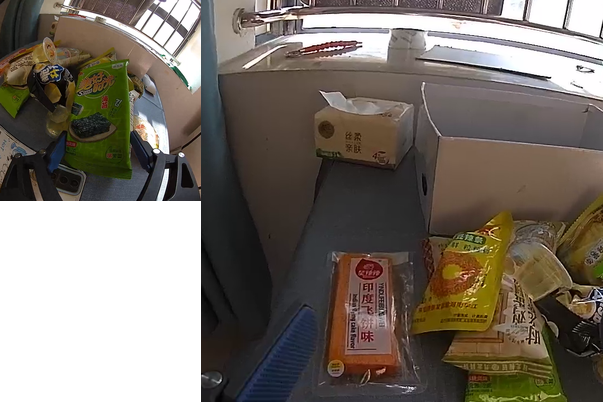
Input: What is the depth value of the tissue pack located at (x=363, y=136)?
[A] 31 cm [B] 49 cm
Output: [B]
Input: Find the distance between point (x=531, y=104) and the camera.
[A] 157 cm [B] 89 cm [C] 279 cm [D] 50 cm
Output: [D]
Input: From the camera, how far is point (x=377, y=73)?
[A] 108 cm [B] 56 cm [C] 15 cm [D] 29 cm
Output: [B]
